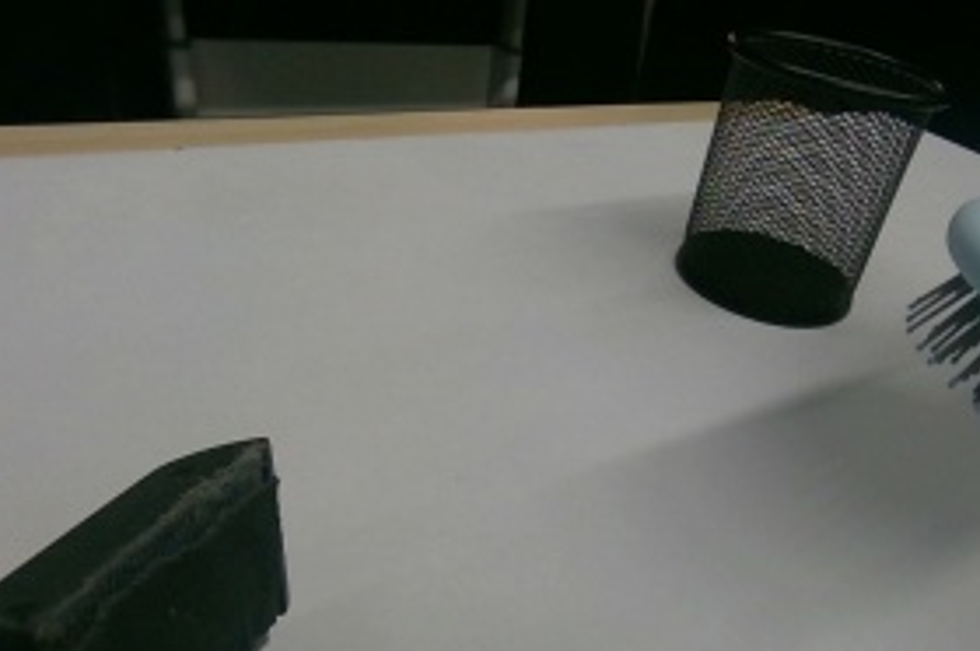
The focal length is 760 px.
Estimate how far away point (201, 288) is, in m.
0.270
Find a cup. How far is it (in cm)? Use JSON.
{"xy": [827, 110], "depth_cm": 27.4}
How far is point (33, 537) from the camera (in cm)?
17.7
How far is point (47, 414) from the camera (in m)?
0.208
